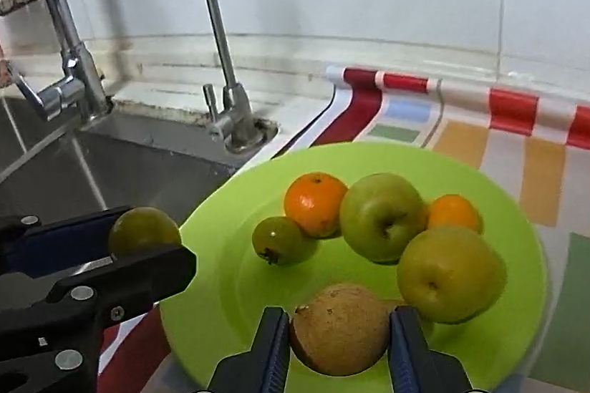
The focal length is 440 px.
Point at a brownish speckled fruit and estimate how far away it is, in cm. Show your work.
Pixel: (341, 329)
Edges: (325, 375), (353, 283)
Size in pixels = sqrt((353 - 325)^2 + (375 - 283)^2) = 96 px
True size: about 2.6 cm
Depth = focal length * true size / size in pixels = 440 * 2.6 / 96 = 11.9 cm
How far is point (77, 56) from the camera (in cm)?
47.7
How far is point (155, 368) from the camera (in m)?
0.215
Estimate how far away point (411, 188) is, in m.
0.243
